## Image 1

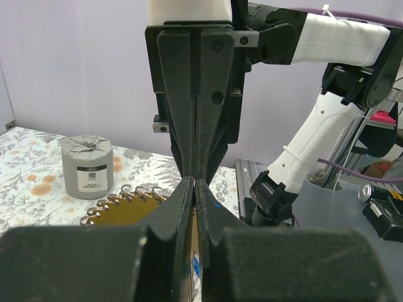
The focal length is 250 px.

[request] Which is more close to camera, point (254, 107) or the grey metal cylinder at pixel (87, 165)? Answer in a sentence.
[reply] The closer one is the grey metal cylinder at pixel (87, 165).
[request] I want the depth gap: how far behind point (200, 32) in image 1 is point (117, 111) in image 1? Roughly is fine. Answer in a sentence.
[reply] Point (117, 111) in image 1 is 60 centimetres farther back.
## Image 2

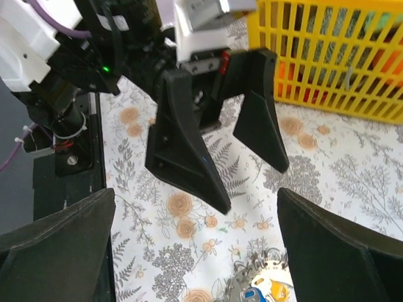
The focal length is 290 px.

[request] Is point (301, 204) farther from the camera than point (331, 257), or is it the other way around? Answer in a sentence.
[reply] Point (301, 204) is further.
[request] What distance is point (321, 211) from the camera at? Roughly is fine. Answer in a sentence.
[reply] I'd say 11 centimetres.
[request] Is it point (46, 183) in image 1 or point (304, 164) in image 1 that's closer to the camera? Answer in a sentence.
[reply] Point (304, 164) in image 1 is the nearer one.
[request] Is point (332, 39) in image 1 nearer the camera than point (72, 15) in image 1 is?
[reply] yes
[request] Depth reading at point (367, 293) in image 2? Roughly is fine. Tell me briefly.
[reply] 7 centimetres from the camera.
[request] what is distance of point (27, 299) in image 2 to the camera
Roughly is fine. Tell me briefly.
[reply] Roughly 7 centimetres from the viewpoint.
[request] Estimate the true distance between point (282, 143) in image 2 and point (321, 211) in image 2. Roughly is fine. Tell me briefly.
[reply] Best guess: 19 centimetres.
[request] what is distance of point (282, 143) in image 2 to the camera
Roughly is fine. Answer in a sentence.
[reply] It's about 30 centimetres away.
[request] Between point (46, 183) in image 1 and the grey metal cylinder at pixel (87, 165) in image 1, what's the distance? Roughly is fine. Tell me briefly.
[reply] Somewhere around 15 centimetres.
